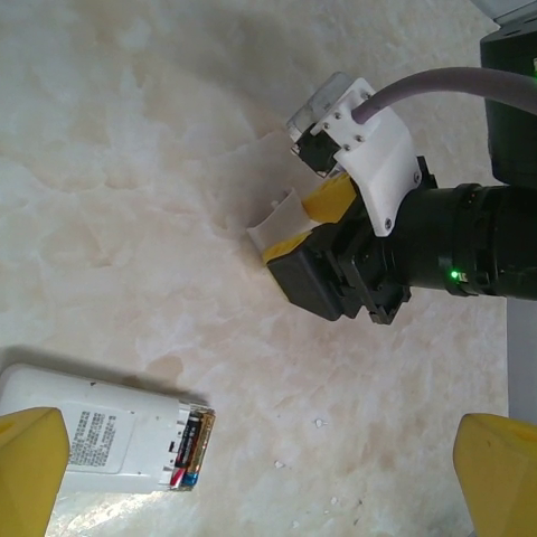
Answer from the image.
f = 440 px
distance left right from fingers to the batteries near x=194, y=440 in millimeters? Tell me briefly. Should be 40 millimetres left.
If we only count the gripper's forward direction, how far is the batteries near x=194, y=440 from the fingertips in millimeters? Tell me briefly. Around 124 millimetres to go.
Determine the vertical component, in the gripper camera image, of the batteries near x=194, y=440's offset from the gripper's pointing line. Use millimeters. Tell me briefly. 135 millimetres down in the tool frame.
